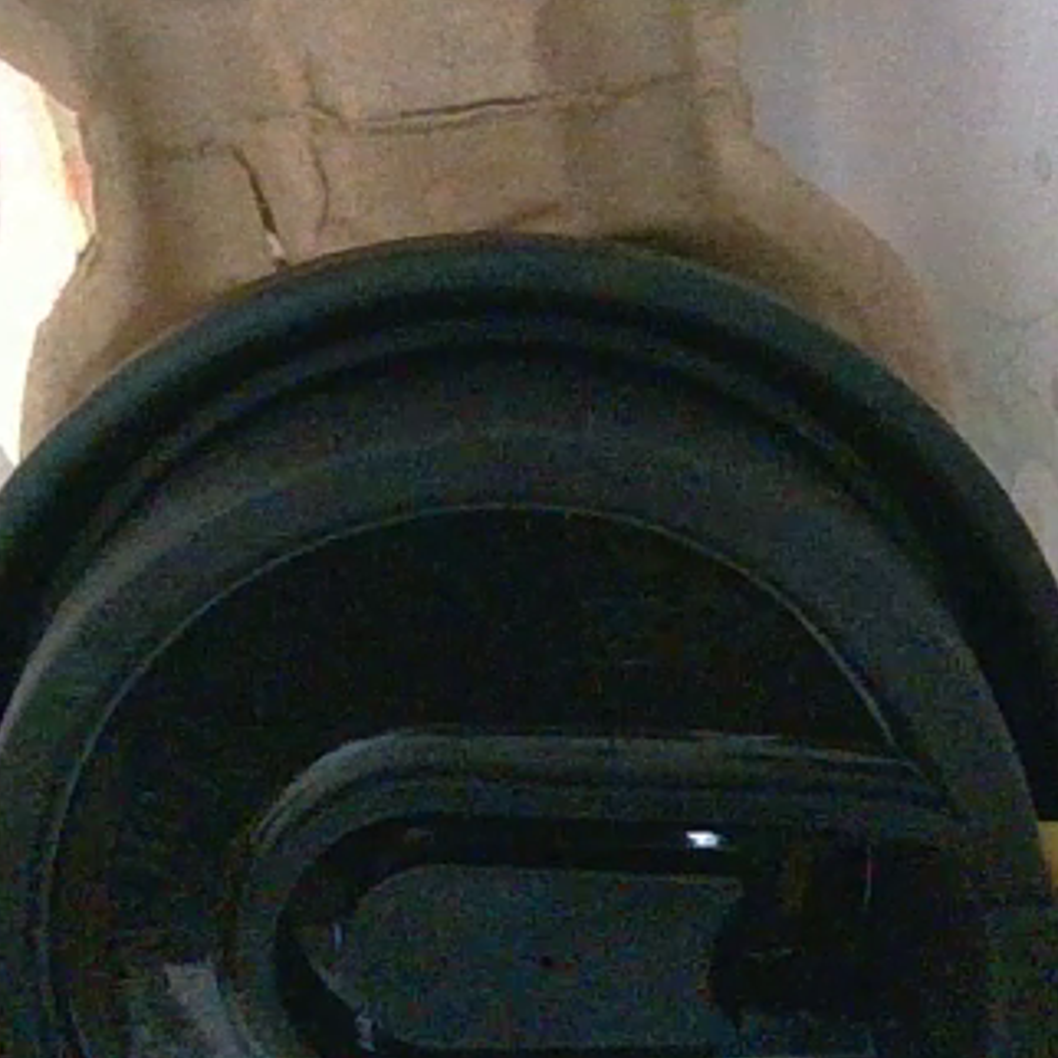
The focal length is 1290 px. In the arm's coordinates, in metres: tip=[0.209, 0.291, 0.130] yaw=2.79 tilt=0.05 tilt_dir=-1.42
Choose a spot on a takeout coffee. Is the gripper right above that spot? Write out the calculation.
Takeout coffee: at (507, 740)
Where the gripper would land: (505, 898)
Gap right in the image ≈ 0.001 m
Gap up in the image ≈ 0.022 m
Image right, in the arm's axes = (cos(yaw), sin(yaw)) = (cos(2.79), sin(2.79)) = (-0.939, 0.344)
Image up, in the arm's axes = (-sin(yaw), cos(yaw)) = (-0.344, -0.939)
Move = gap right × image right + gap up × image up = 0.001 × (-0.939, 0.344) + 0.022 × (-0.344, -0.939) = (-0.009, -0.020) m
Goal = tip + move = (0.209, 0.291) + (-0.009, -0.020) = (0.200, 0.271) m
Length of the move = √((-0.009)² + (-0.020)²) = 0.022 m
Lined up (within 0.02 m)? 0.022 ≥ 0.02, so no
